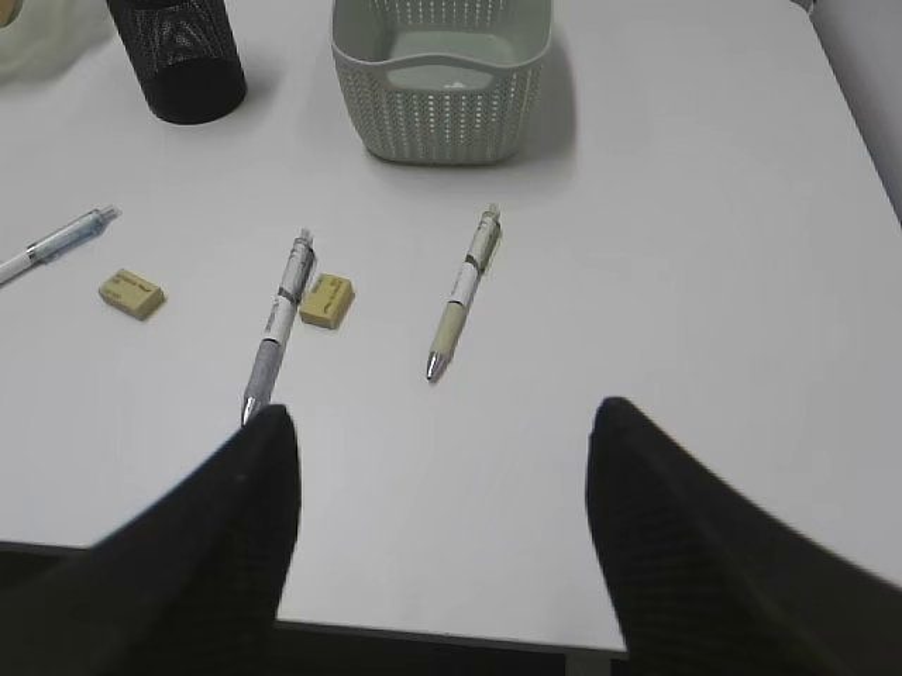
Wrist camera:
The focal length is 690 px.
Tell me if the tool tip is pointed at the basket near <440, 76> with no more than 1cm of miss. Yes or no?
No.
Tell me if the tool tip is pointed at the pen near <486, 235> with no more than 3cm of miss. Yes or no?
No.
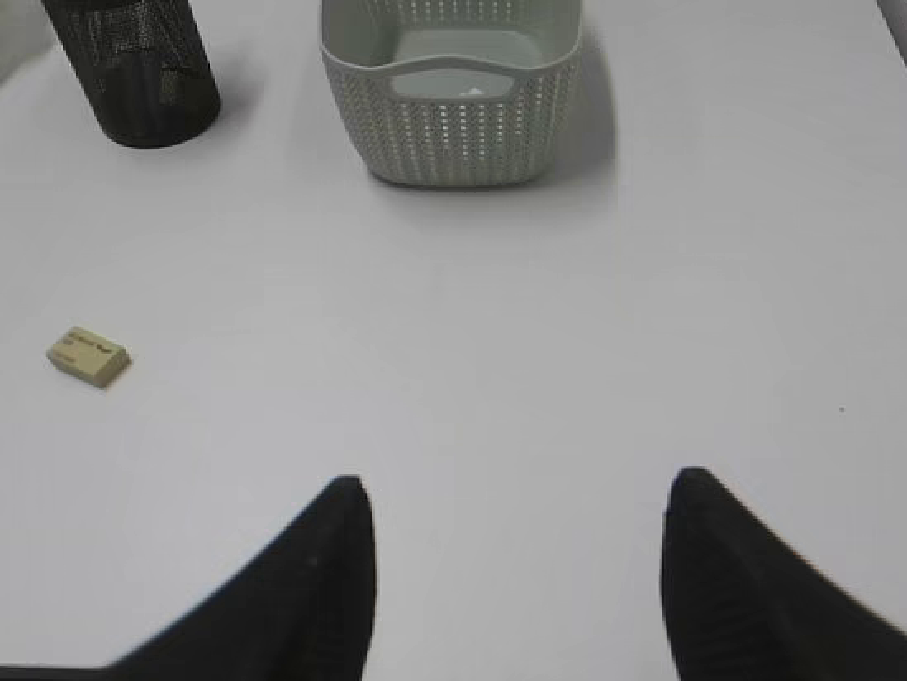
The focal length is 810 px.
Tell me if the tool tip is pointed at the basket near <453, 90> with no more than 2cm of miss. Yes or no?
No.
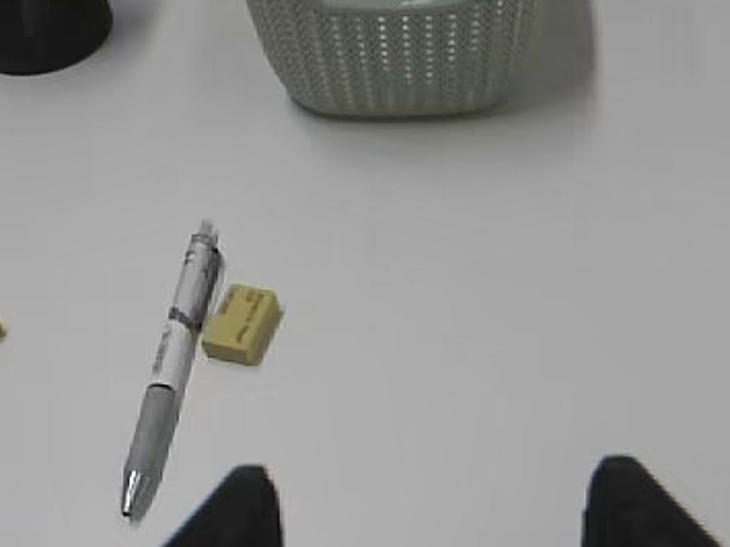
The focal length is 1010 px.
Tell me if the tool tip is pointed at the grey pen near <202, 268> with no more than 5cm of miss. Yes or no?
No.
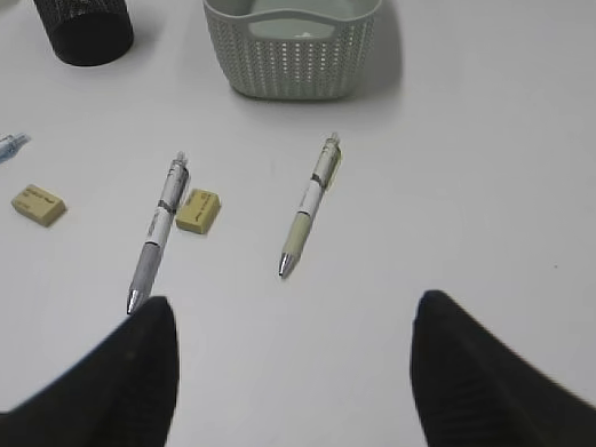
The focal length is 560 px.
Tell me if the tool tip is pointed at the pen near <330, 157> with no more than 3cm of miss. Yes or no?
No.
